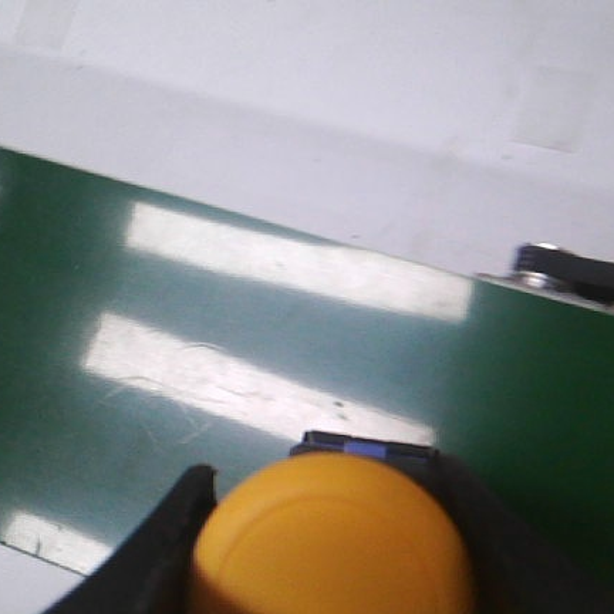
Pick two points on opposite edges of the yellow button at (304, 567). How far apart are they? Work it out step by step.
True size ~ 3.3 cm
Opposite edges: (194, 567), (469, 567)
Apparent size = 469 - 194 = 275 px
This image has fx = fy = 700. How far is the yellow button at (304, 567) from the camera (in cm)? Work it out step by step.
Distance = focal length * true size / apparent size = 700 * 3.3 / 275 = 8.4 cm
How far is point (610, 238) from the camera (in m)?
0.317
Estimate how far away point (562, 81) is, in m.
0.338
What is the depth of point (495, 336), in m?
0.250
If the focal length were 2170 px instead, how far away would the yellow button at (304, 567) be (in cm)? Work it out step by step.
Distance = focal length * true size / apparent size = 2170 * 3.3 / 275 = 26.0 cm
